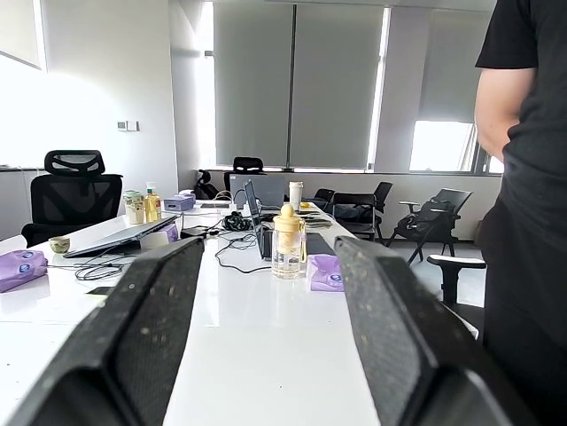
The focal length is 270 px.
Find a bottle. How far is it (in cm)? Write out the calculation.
Position in the image: (285, 241)
Endpoints: (289, 202), (289, 279)
Size in the image = 279 - 202 = 77 px
Actual size ≈ 19.1 cm
Depth = focal length × actual size / size in the image = 270 × 19.1 / 77 = 67.0 cm
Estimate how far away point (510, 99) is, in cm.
48.7
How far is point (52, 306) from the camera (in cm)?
52.6
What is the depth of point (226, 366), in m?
0.385
